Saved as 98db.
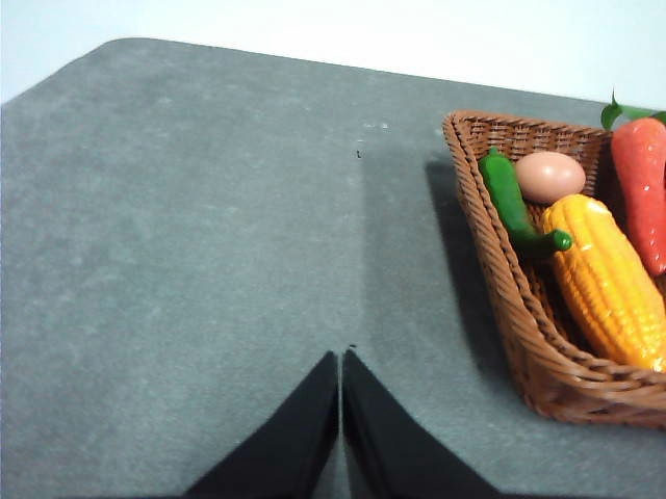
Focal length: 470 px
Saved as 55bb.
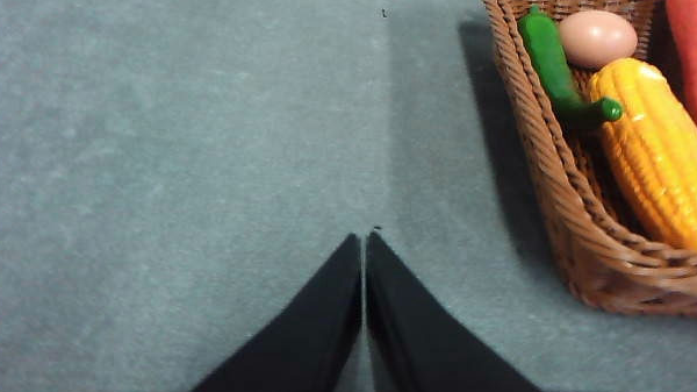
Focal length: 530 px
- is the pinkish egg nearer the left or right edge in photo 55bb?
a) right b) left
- a) right
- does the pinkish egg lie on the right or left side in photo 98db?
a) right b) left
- a) right
